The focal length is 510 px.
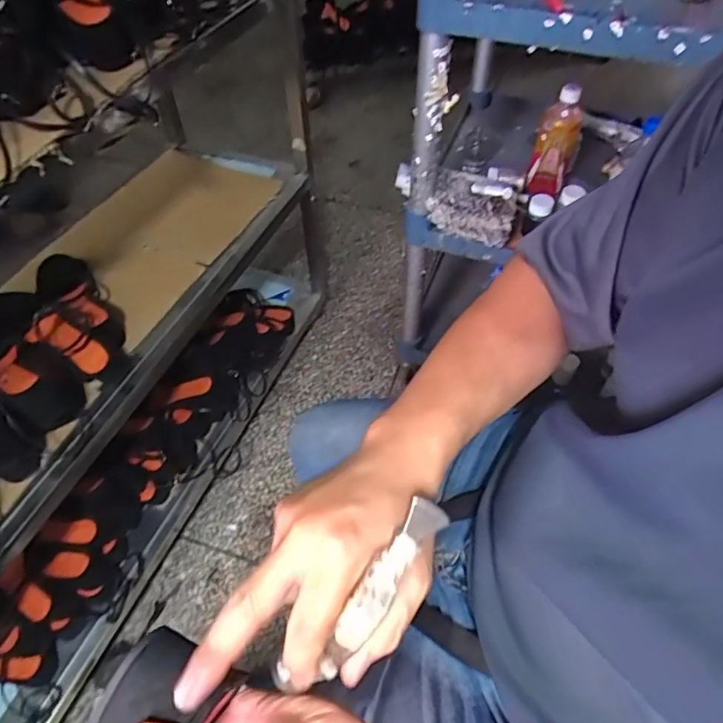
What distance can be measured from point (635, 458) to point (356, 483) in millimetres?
153

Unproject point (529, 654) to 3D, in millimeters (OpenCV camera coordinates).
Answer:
(117, 205, 358)

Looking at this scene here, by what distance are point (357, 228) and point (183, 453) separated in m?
0.94

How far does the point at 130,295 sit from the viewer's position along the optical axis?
0.87m

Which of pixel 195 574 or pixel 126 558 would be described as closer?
pixel 126 558

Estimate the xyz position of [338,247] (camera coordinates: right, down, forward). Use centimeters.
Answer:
(-7.2, -35.5, 159.1)

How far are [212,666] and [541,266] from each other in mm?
342

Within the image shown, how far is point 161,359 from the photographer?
77.8cm

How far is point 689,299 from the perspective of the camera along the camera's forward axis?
0.887ft

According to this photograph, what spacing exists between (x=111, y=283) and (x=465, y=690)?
77.7 cm

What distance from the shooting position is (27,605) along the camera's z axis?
30.80 inches

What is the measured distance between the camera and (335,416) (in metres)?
0.72

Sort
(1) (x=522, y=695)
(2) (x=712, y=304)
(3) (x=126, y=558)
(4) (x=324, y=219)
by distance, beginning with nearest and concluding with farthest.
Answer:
(2) (x=712, y=304) < (1) (x=522, y=695) < (3) (x=126, y=558) < (4) (x=324, y=219)

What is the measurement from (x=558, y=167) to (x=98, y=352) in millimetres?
803

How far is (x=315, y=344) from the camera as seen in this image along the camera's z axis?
1387 millimetres

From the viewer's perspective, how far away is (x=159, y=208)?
1.04 m

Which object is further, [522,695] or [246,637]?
[522,695]

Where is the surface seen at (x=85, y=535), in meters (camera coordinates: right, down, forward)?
(-0.457, 0.288, 0.851)

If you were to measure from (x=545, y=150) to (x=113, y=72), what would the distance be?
66.7 cm

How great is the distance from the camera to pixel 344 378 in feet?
4.34

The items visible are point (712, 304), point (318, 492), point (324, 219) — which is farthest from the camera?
point (324, 219)

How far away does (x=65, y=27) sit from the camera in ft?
1.73

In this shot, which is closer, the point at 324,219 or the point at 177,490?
the point at 177,490
